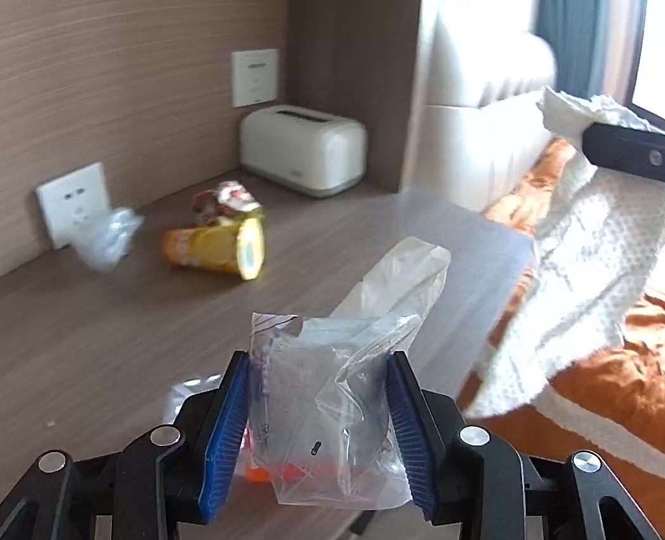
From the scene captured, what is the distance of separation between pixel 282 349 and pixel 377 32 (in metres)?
0.480

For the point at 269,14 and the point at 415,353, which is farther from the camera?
the point at 269,14

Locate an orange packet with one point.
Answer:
(273, 473)

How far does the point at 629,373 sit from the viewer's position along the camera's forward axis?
632mm

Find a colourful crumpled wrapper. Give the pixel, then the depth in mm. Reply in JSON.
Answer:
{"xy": [225, 201], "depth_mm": 385}

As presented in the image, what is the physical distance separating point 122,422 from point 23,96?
0.342 meters

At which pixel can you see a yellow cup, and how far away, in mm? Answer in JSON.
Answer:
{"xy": [216, 246], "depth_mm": 342}

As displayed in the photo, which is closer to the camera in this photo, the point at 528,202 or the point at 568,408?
the point at 568,408

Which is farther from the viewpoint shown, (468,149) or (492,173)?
(492,173)

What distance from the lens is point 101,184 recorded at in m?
0.402

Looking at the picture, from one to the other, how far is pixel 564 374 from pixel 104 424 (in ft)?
2.615

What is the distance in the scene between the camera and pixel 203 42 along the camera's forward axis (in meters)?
0.429

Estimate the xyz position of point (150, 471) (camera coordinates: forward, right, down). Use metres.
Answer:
(0.062, -0.035, 0.039)

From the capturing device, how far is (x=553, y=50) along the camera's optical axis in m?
1.700

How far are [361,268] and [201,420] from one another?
1.049 feet

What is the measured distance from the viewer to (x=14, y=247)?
13.34 inches

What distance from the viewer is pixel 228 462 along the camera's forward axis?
0.083 m

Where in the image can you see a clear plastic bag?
(339, 386)

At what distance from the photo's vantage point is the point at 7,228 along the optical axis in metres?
0.324

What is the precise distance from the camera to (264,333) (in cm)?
12.1

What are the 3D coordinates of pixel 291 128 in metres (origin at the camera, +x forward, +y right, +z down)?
(0.487, -0.052, -0.186)

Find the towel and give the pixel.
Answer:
(586,259)
